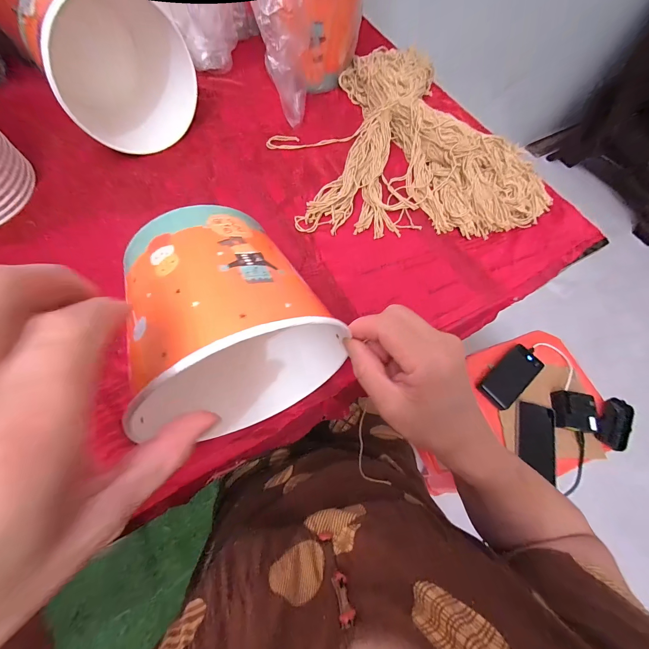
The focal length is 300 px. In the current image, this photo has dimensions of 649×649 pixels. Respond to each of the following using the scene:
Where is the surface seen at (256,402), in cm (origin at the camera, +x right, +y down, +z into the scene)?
(-6.7, 7.7, 29.4)

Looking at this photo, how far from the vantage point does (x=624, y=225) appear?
1.54m

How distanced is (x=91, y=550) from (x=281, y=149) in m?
0.48

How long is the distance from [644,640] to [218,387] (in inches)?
13.44

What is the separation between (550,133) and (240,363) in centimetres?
213.8

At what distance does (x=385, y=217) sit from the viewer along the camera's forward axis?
0.40 m

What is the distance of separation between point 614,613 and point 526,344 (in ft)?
1.97

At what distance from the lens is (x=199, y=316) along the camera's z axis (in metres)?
0.17

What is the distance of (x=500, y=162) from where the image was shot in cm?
41.3

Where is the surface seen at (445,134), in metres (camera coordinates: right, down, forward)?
(0.173, -0.271, 0.421)

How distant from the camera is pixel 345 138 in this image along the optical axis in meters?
0.46

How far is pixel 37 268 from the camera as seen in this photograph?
10.8 cm

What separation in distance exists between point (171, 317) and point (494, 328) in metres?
1.58

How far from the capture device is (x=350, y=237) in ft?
1.27

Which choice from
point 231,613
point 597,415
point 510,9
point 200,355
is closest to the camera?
point 200,355

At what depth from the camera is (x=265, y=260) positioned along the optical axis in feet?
0.69

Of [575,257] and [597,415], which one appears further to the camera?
[597,415]

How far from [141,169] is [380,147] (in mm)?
342

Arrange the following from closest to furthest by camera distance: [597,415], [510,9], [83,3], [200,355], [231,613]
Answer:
1. [200,355]
2. [231,613]
3. [83,3]
4. [597,415]
5. [510,9]

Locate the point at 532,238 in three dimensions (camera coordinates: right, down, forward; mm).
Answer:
(281, -116, 399)

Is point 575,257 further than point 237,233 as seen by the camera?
Yes

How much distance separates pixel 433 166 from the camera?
439 millimetres

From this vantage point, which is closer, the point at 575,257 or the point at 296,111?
the point at 575,257
